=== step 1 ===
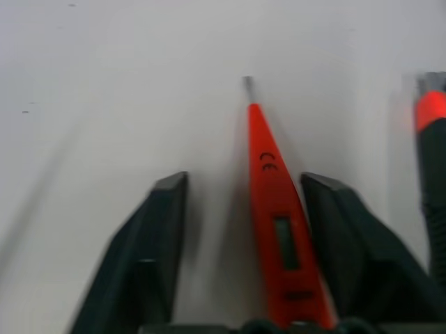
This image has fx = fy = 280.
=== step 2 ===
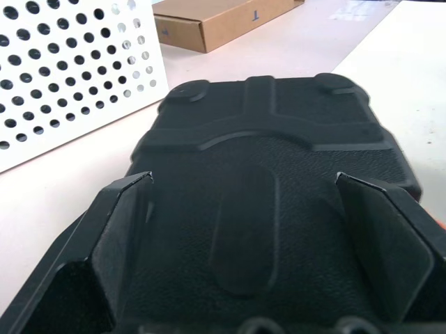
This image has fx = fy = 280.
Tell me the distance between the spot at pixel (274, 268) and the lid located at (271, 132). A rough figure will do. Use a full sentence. The lid located at (271, 132) lies at a distance from the spot at pixel (274, 268) of about 63 mm.
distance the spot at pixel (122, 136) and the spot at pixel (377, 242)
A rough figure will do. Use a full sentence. The distance from the spot at pixel (122, 136) to the spot at pixel (377, 242) is 223 mm.
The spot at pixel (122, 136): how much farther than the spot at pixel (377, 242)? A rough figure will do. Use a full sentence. The spot at pixel (122, 136) is farther from the camera than the spot at pixel (377, 242) by 173 mm.
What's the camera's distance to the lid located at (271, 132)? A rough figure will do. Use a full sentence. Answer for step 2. Along the camera's viewing axis, the lid located at (271, 132) is 124 mm out.
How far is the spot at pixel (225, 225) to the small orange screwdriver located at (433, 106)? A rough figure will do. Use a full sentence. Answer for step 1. A string stretched from the spot at pixel (225, 225) to the small orange screwdriver located at (433, 106) would measure 104 mm.
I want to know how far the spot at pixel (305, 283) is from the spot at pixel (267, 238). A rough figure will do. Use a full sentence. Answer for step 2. From the spot at pixel (305, 283) to the spot at pixel (267, 238) it is 17 mm.
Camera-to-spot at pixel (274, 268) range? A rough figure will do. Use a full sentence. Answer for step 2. From the lens, the spot at pixel (274, 268) is about 81 mm away.
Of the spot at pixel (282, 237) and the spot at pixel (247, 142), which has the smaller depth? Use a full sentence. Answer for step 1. Of the spot at pixel (247, 142) and the spot at pixel (282, 237), the one nearer the lens is the spot at pixel (282, 237).
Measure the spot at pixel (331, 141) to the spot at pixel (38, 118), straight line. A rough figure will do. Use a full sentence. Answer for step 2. Taking depth into account, the spot at pixel (331, 141) and the spot at pixel (38, 118) are 238 mm apart.
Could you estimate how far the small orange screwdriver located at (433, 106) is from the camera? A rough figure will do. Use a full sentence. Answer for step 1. The camera sees the small orange screwdriver located at (433, 106) at a depth of 119 mm.
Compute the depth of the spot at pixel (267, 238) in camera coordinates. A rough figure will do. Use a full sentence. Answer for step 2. The camera is separated from the spot at pixel (267, 238) by 88 mm.
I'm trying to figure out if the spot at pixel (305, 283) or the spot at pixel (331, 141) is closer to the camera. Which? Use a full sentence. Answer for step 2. The nearer to the camera, of the spot at pixel (305, 283) and the spot at pixel (331, 141), is the spot at pixel (305, 283).
